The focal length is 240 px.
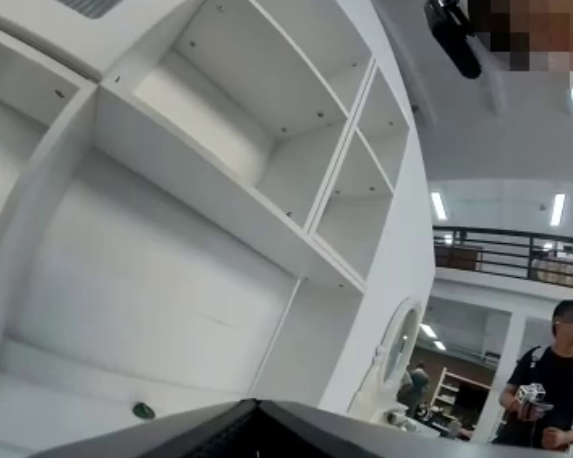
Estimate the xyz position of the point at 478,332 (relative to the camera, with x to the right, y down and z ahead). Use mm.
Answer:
(4624, 2197, 4733)

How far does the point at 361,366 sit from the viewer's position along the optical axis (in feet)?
3.878

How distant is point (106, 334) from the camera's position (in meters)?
0.401

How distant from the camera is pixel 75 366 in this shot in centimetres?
33.4

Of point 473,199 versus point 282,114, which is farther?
point 473,199

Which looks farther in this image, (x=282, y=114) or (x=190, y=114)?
(x=282, y=114)

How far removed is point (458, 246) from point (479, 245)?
1.245 ft

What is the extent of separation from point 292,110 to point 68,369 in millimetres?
776

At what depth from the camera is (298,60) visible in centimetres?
47.6

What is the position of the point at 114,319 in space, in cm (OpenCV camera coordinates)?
(-36.6, 18.1, 41.7)

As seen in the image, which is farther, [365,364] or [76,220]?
[365,364]

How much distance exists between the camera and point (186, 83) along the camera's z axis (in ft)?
1.767

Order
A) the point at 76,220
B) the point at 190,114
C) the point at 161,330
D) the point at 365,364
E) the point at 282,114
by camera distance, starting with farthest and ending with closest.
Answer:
the point at 365,364
the point at 282,114
the point at 190,114
the point at 161,330
the point at 76,220

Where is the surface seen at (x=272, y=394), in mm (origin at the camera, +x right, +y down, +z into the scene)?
(-32, 480, 608)

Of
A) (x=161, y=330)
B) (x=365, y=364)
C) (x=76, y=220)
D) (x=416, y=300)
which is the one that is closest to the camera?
(x=76, y=220)

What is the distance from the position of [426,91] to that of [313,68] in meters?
5.002

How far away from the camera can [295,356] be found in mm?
642

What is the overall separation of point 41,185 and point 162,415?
21.32 inches

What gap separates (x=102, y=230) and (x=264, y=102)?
48.5cm

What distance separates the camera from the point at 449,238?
4.138 metres

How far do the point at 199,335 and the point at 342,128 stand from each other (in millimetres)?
609

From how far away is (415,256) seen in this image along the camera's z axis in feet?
5.359

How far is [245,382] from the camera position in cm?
65.0
